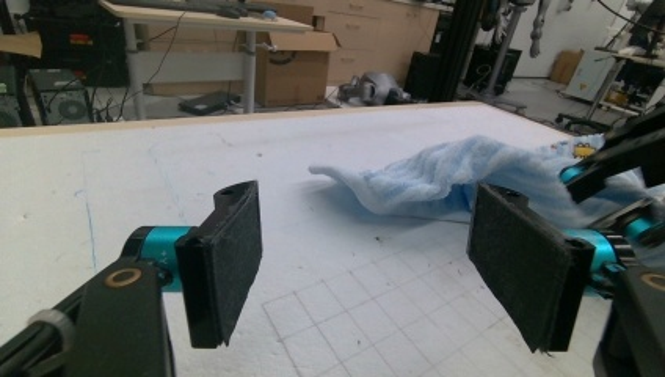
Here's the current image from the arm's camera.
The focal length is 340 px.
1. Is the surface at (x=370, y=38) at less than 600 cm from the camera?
yes
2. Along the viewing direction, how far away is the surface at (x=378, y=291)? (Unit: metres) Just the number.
0.204
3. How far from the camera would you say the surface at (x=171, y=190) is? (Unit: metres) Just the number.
0.264
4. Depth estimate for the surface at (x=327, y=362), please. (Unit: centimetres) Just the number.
16.1
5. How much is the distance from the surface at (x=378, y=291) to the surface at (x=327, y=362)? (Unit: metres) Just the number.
0.057
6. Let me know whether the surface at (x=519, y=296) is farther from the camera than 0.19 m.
no
